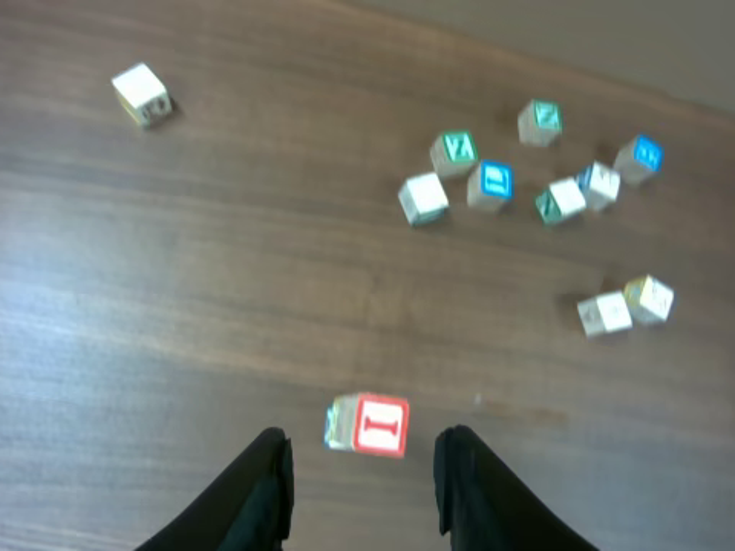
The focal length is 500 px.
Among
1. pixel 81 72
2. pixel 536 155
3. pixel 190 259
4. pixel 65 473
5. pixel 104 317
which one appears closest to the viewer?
pixel 65 473

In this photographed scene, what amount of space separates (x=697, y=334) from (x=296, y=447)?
39.7cm

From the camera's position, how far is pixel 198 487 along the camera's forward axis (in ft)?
1.151

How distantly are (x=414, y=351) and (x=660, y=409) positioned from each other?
0.781 feet

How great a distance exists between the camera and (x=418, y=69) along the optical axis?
0.499 m

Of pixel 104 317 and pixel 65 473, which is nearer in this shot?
pixel 65 473

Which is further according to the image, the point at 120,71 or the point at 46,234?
the point at 120,71

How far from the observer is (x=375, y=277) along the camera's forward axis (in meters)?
0.426

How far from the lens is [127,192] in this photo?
15.84 inches

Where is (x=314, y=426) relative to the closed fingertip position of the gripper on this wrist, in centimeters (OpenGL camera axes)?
(-4.0, -8.1, -28.4)

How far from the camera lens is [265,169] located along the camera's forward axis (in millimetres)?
433

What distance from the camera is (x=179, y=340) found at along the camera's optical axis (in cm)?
37.7

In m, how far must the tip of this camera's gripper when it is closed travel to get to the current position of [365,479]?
0.306

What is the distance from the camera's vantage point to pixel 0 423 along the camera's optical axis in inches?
13.25

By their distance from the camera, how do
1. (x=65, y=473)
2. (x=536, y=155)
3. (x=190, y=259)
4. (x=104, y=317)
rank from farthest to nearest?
(x=536, y=155) → (x=190, y=259) → (x=104, y=317) → (x=65, y=473)

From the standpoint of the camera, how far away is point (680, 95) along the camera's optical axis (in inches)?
22.14

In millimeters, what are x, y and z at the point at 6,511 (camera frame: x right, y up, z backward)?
(-236, -155, -323)

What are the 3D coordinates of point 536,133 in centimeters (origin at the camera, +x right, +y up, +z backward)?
(16.5, 13.8, -48.3)

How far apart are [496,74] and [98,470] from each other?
50.4 cm

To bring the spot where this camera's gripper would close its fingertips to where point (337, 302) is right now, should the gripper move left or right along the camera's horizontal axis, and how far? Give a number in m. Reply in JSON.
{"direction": "left", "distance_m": 0.024}

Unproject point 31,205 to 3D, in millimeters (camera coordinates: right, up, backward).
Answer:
(-259, 54, -383)

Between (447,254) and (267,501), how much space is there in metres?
0.384

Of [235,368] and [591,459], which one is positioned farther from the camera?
[591,459]

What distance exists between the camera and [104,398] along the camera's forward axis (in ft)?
1.163

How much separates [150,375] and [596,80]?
0.537 metres

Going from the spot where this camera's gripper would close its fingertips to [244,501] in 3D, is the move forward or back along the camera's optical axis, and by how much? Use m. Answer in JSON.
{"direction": "back", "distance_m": 0.030}

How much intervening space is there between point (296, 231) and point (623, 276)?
0.317 metres
